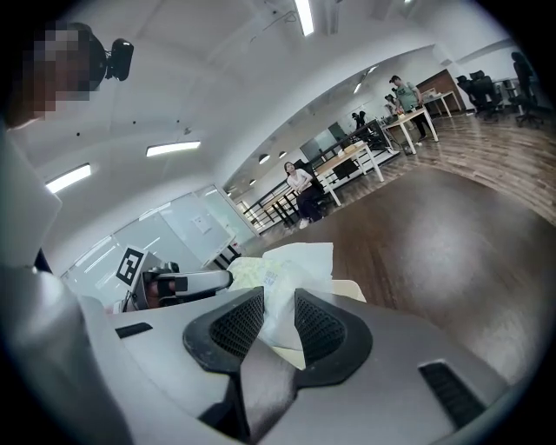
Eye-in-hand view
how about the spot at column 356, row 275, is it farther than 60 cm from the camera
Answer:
Nope
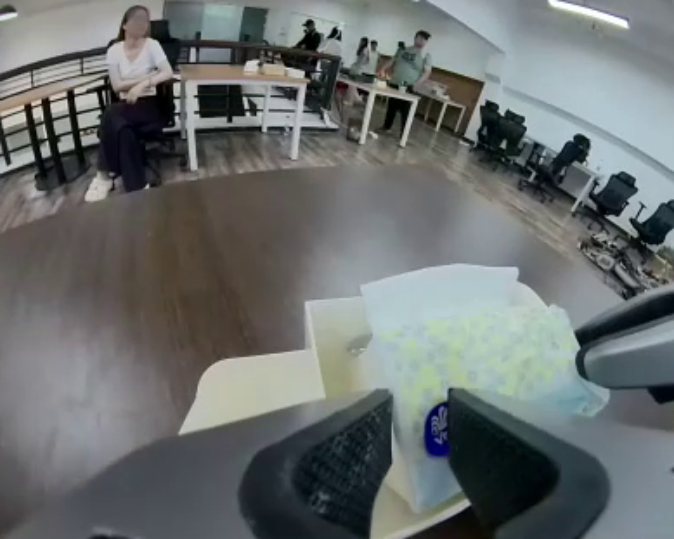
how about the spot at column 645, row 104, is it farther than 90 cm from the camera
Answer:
Yep
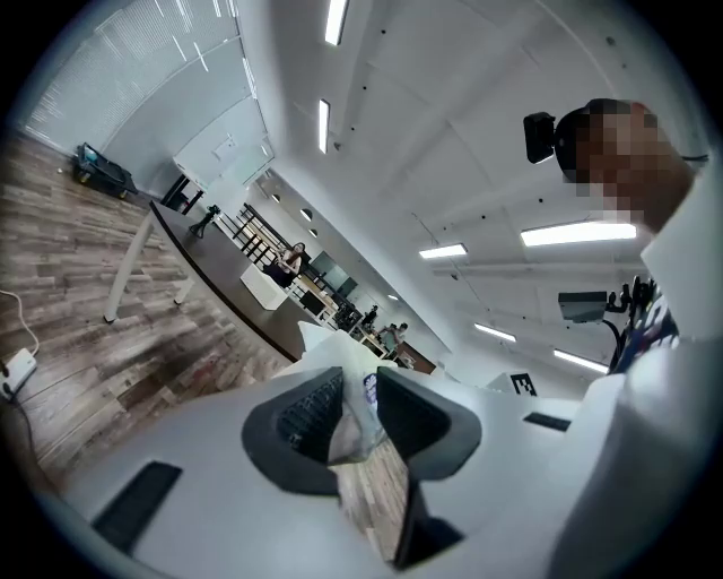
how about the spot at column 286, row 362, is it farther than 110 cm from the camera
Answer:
Nope
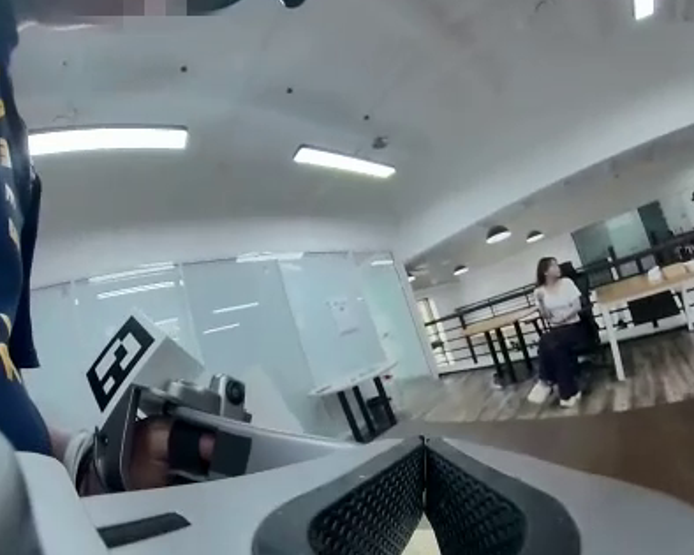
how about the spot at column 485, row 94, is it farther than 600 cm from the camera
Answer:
Nope
